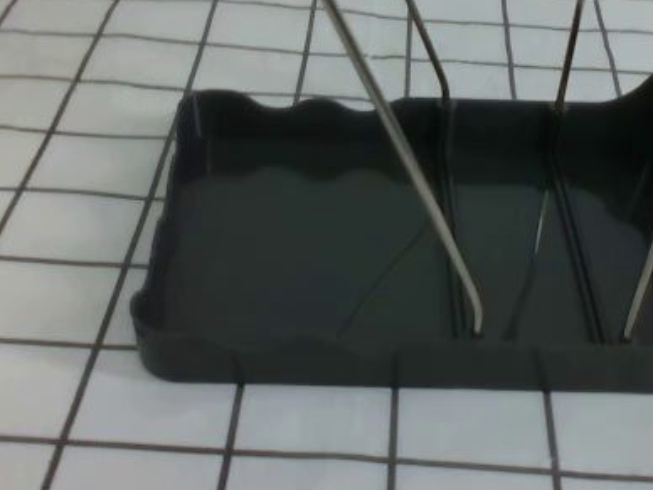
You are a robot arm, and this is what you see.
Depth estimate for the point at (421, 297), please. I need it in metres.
0.371 metres
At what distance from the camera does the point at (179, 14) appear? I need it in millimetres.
516 millimetres
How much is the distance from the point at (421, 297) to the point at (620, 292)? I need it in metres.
0.075 metres
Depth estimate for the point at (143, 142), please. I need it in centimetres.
43.4 centimetres
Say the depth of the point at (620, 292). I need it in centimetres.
37.6 centimetres
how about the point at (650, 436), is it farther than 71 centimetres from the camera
no
